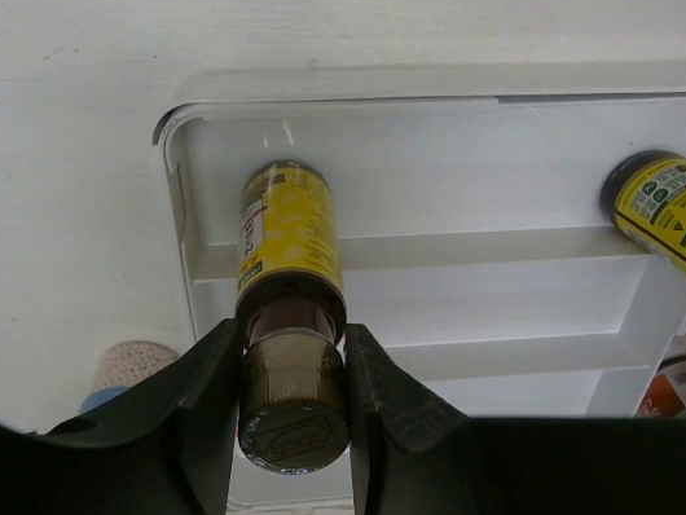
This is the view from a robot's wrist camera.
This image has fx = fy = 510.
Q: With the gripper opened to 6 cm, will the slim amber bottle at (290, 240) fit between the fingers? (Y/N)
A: Y
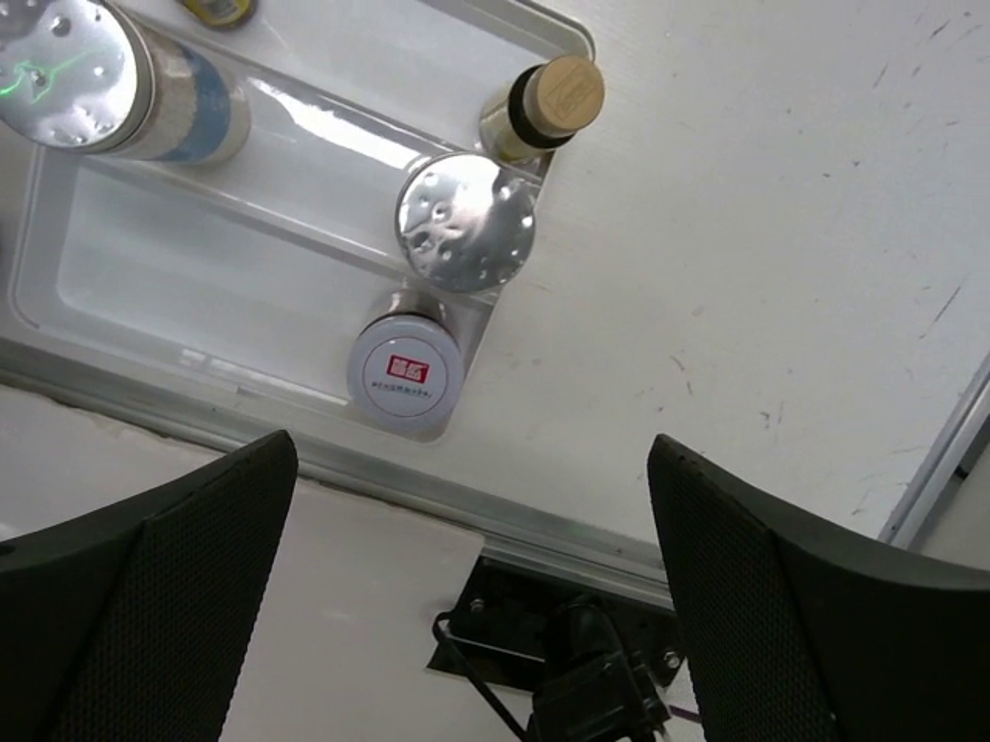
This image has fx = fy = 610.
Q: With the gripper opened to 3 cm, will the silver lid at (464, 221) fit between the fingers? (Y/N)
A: N
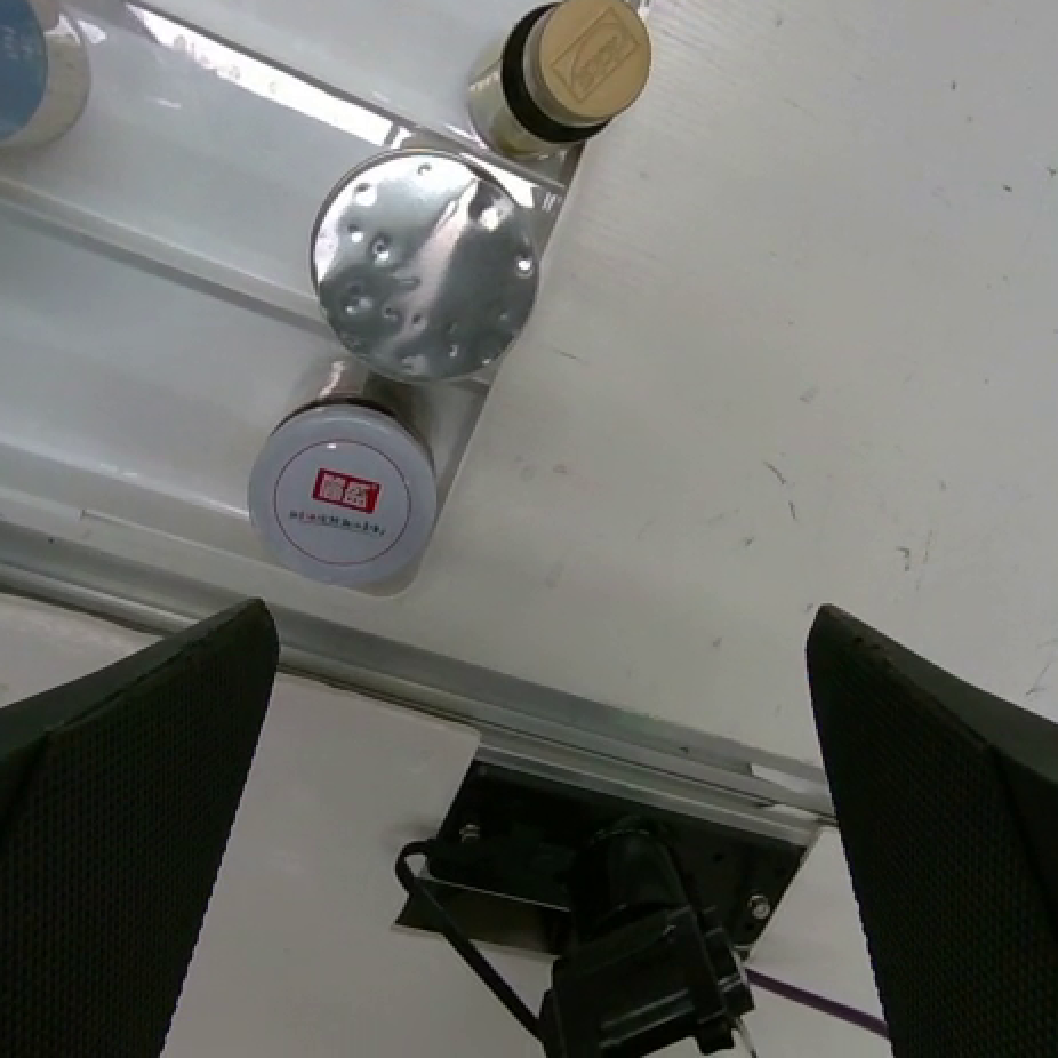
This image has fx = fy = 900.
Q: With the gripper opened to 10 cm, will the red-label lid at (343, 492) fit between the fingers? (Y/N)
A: Y
